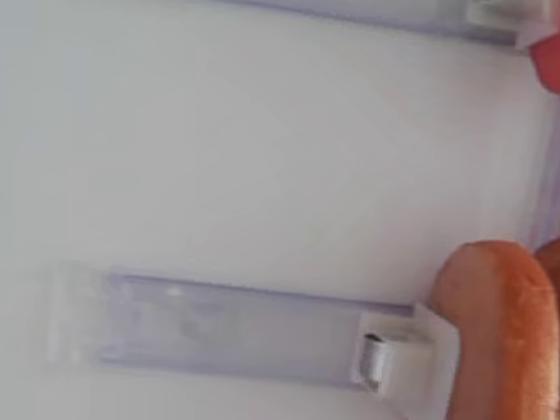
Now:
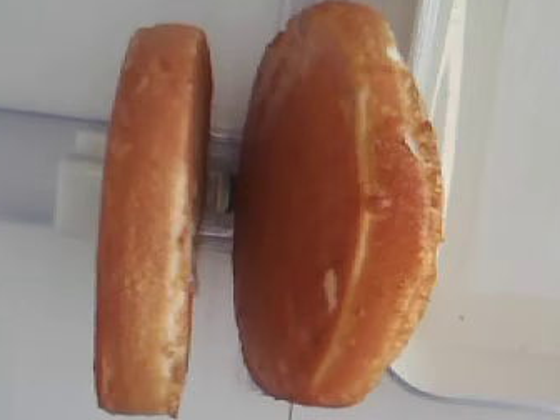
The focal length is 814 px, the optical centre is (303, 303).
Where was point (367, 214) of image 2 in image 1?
out of view
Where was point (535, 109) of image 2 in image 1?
out of view
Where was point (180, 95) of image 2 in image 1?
[547, 303]
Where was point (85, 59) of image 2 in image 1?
[368, 254]
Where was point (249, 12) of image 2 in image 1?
[498, 218]
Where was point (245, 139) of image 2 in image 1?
hidden
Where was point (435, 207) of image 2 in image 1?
out of view
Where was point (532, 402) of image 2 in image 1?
out of view
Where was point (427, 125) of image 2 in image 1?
out of view
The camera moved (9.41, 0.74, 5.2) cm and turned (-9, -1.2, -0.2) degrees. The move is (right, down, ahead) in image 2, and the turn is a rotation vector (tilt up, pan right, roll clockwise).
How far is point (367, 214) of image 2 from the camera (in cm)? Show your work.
In image 1: out of view, so can't triangulate
Estimated depth ≈ 16.0 cm
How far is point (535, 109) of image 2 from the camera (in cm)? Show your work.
In image 1: out of view, so can't triangulate
Estimated depth ≈ 25.4 cm
